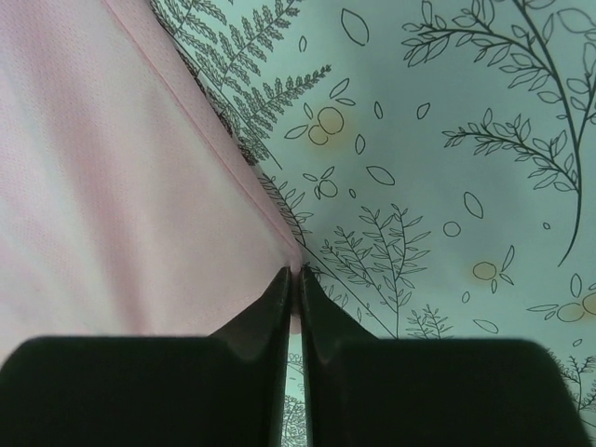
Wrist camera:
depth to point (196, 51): 0.112m.
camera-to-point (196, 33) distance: 0.109m.
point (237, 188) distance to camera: 0.135m.
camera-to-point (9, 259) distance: 0.188m.
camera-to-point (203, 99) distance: 0.120m.
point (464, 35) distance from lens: 0.094m.
